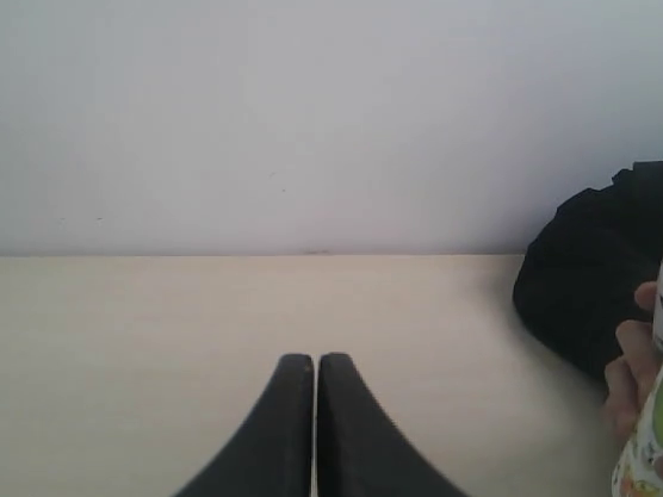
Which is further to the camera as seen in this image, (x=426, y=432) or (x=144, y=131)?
(x=144, y=131)

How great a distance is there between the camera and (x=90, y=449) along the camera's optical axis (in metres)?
0.408

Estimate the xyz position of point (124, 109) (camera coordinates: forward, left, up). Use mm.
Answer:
(616, 219, 148)

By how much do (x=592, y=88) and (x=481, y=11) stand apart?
0.570ft

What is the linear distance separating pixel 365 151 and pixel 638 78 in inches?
13.18

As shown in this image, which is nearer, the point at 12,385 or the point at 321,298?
the point at 12,385

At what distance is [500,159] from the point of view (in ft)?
2.388

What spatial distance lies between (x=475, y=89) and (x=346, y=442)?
0.650m

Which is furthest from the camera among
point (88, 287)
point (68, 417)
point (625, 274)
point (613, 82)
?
point (613, 82)

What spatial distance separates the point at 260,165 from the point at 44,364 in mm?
310

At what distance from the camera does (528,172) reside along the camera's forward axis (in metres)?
0.743

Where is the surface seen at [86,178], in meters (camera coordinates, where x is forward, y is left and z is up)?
(0.645, 0.272, 0.078)

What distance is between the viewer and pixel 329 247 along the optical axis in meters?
0.744

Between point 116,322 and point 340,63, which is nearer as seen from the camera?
point 116,322

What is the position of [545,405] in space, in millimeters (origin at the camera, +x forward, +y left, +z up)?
(497, -176, -129)

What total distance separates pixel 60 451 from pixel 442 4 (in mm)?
547

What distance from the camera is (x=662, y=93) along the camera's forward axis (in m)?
0.724

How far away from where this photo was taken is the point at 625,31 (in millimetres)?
677

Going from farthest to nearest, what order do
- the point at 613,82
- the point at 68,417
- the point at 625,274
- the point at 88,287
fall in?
1. the point at 613,82
2. the point at 88,287
3. the point at 625,274
4. the point at 68,417

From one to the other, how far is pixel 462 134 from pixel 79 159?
43.7cm

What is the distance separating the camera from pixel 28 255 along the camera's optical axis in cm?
67.7

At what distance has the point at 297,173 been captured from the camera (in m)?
0.687

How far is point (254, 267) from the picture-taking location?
68.1 cm
